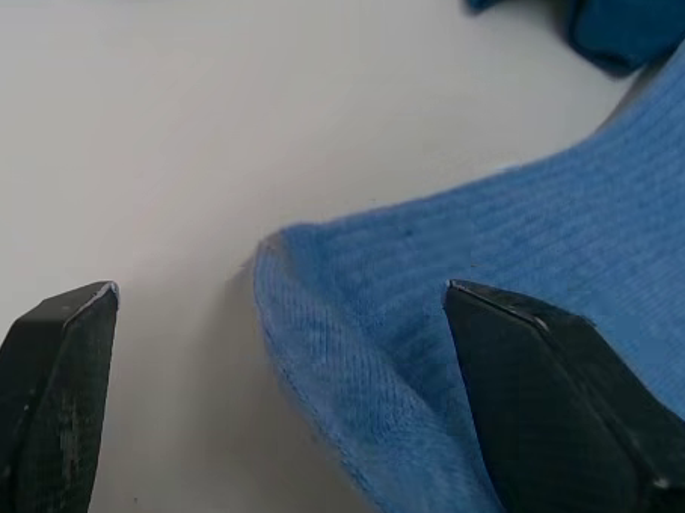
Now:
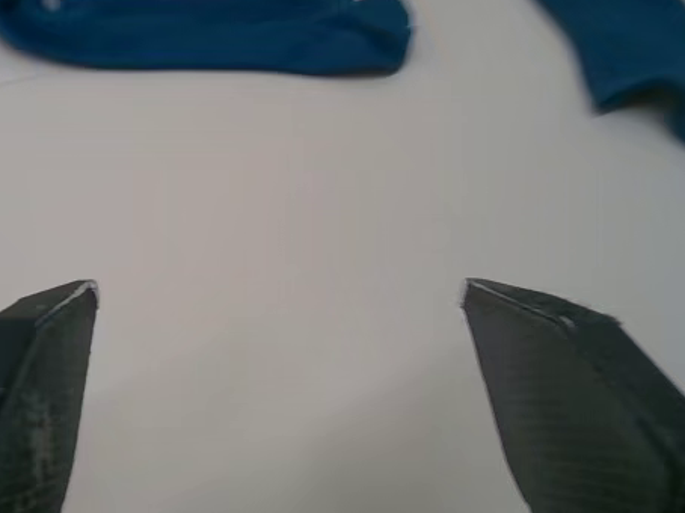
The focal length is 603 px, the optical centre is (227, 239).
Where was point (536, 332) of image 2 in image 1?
on the gripper
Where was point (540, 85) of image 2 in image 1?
out of view
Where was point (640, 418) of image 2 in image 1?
on the gripper
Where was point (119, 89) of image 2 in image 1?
out of view
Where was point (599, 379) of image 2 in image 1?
on the gripper
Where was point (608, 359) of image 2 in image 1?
on the gripper
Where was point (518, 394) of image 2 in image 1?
on the gripper
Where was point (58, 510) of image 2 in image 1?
on the gripper
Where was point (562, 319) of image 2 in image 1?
on the gripper
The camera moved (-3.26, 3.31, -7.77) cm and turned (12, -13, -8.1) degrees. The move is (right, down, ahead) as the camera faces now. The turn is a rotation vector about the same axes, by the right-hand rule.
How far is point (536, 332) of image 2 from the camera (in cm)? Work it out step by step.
Match in image 1: it moves with the camera, so can't triangulate
Depth ≈ 7.8 cm
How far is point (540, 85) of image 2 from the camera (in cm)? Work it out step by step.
Match in image 1: out of view, so can't triangulate
Depth ≈ 24.7 cm
